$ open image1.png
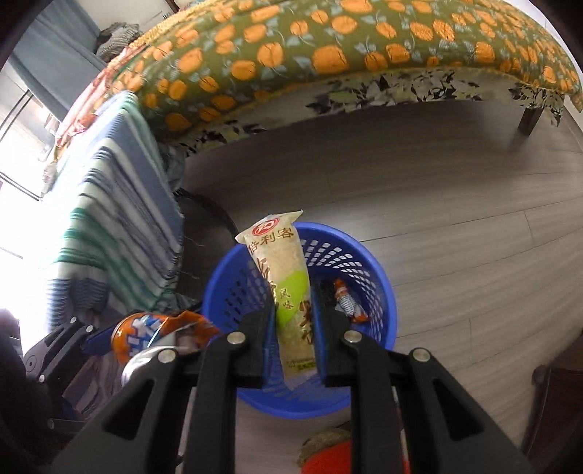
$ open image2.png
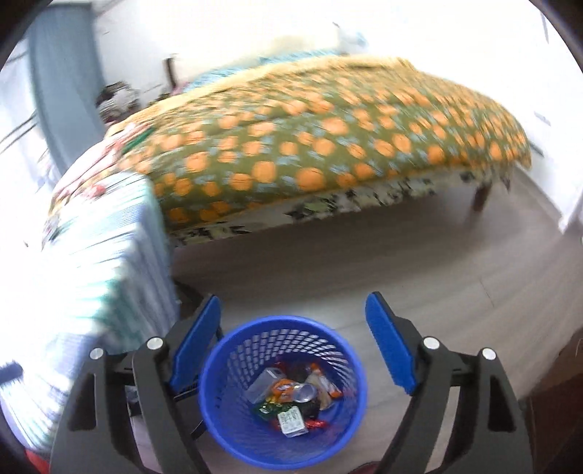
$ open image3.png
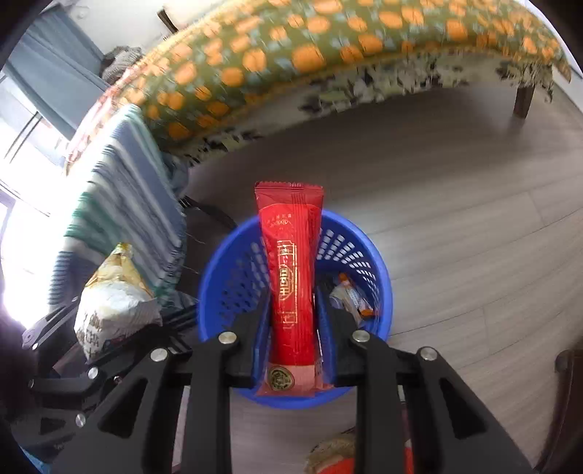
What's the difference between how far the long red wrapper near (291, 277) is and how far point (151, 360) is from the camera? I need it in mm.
approx. 52mm
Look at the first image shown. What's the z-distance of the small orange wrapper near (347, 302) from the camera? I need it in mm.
approx. 416mm
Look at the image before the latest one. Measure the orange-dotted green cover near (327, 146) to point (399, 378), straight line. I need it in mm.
approx. 419mm
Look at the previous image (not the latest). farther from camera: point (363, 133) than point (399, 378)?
yes
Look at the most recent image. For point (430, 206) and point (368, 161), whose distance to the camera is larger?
point (368, 161)
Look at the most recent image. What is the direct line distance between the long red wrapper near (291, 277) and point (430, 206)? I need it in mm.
approx. 495mm
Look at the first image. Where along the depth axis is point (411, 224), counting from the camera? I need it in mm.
approx. 486mm
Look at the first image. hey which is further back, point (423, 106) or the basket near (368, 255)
point (423, 106)
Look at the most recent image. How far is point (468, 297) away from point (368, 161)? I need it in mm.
approx. 433mm
